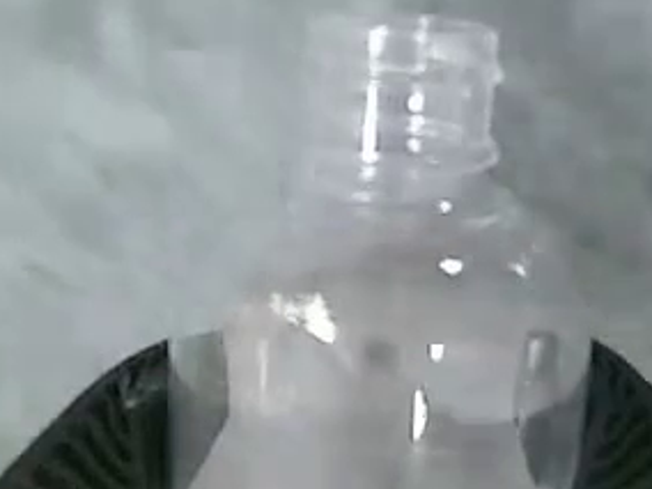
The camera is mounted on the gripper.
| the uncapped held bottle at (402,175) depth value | 4.5 in |
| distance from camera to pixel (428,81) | 4.5 in |
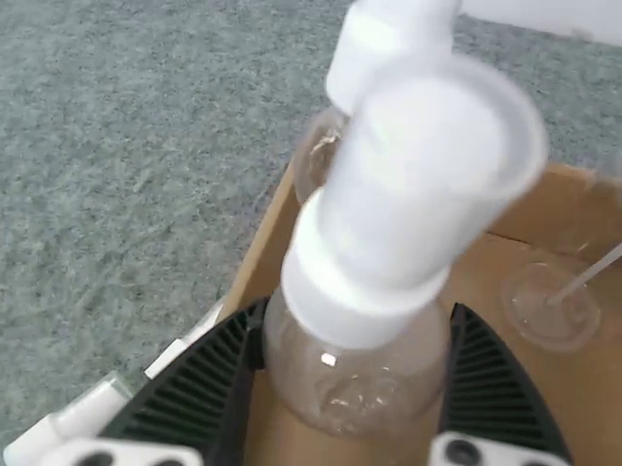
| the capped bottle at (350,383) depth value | 4.1 in |
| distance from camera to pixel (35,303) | 7.9 in |
